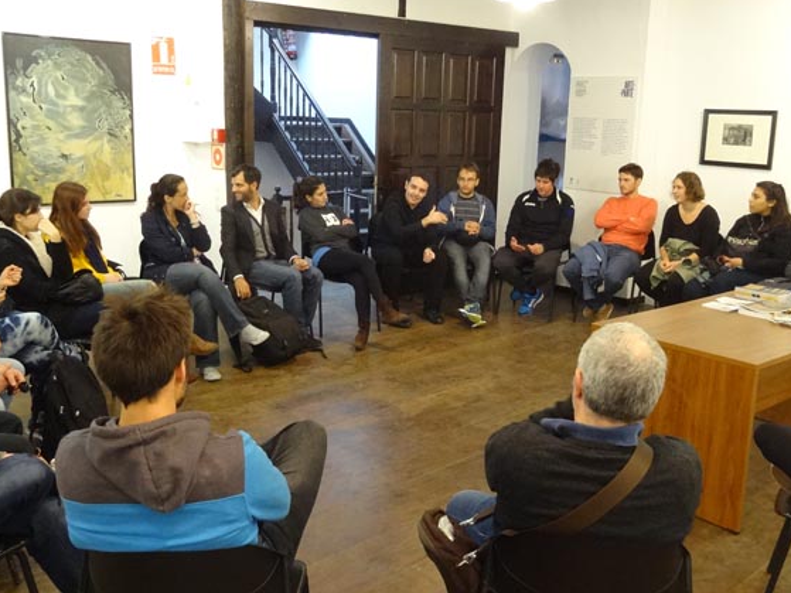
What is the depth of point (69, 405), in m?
3.033
